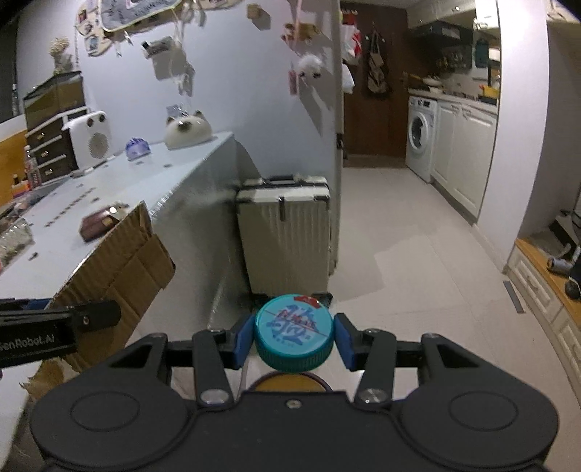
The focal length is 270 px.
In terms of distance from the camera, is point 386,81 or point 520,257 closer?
point 520,257

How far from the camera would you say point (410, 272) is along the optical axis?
139.1 centimetres

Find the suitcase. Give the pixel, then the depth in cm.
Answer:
[285, 232], 101.3 cm

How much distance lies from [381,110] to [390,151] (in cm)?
52.8

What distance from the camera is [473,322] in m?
1.057

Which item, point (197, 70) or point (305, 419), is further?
point (197, 70)

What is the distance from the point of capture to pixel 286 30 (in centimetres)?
75.2

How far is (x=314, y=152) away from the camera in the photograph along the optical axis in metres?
1.058

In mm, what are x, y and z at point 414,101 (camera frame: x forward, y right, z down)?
(2308, 1234, -1583)

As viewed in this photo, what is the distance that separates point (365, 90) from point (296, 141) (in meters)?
2.247

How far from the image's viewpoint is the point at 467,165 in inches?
65.17

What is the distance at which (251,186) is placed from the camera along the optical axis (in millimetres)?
1035

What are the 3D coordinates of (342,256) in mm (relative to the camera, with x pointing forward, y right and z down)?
(1542, 263, 21)

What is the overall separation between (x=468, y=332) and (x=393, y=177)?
195.3 cm

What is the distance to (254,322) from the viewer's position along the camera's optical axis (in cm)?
12.9

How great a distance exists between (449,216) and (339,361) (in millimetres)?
1538

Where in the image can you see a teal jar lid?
(293, 332)

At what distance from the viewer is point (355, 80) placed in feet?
8.356

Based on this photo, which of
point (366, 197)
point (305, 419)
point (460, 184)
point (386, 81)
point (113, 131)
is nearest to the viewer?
point (305, 419)
